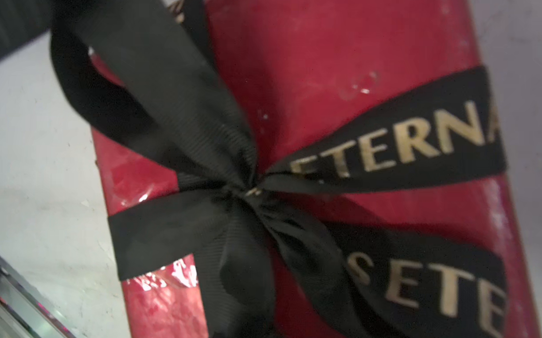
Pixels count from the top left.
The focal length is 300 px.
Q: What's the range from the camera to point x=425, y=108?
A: 8.0 centimeters
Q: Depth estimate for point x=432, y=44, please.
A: 8.1 centimeters
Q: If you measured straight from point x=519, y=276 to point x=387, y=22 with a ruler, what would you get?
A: 6.8 centimeters
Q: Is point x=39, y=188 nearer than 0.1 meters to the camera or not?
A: Nope
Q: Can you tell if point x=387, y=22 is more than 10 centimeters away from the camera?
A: Nope
